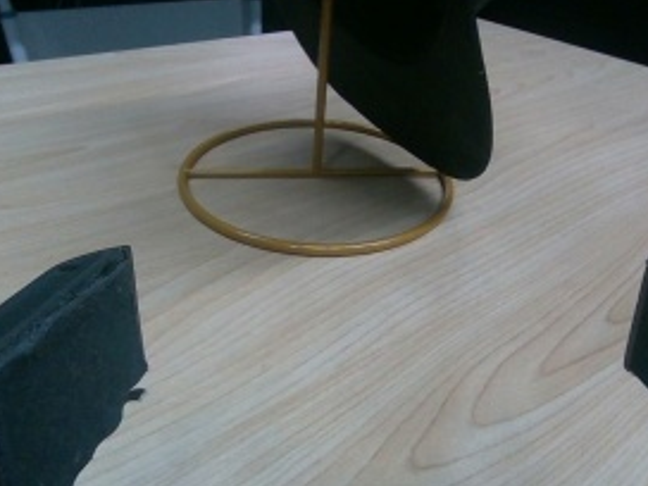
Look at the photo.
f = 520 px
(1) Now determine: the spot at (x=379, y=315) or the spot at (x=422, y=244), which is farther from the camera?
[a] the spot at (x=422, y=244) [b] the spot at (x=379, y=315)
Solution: a
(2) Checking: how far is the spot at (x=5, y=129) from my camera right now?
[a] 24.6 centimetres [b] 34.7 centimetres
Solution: b
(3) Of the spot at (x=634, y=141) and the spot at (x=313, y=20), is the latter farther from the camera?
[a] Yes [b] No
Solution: b
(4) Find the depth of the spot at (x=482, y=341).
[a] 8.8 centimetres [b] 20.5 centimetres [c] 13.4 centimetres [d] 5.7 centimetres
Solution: b
